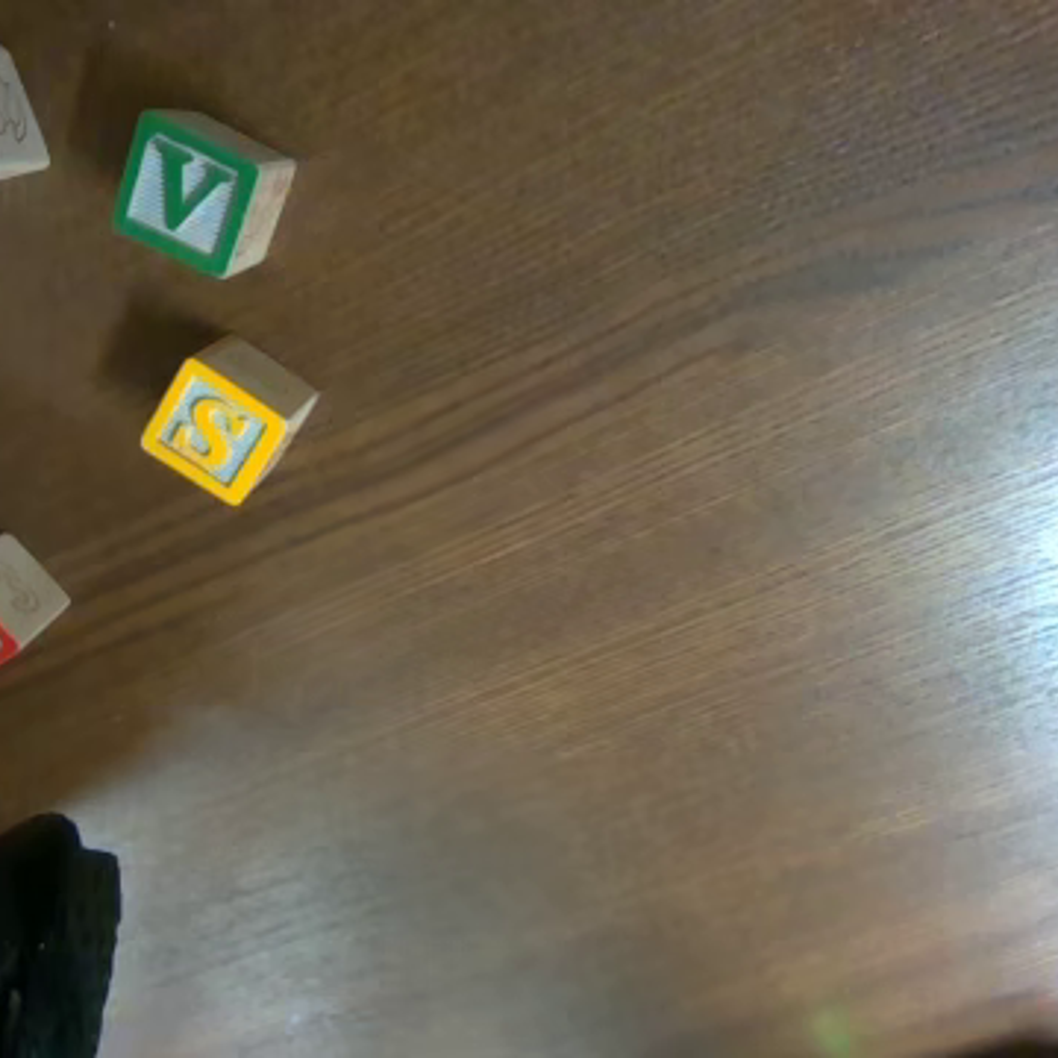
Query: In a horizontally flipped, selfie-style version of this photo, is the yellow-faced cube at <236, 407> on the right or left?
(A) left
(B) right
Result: B
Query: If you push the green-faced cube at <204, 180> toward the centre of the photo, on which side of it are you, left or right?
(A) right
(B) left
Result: B
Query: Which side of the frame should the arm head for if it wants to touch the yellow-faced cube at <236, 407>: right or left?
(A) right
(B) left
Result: B
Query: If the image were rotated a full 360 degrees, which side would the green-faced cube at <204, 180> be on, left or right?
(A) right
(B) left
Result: B
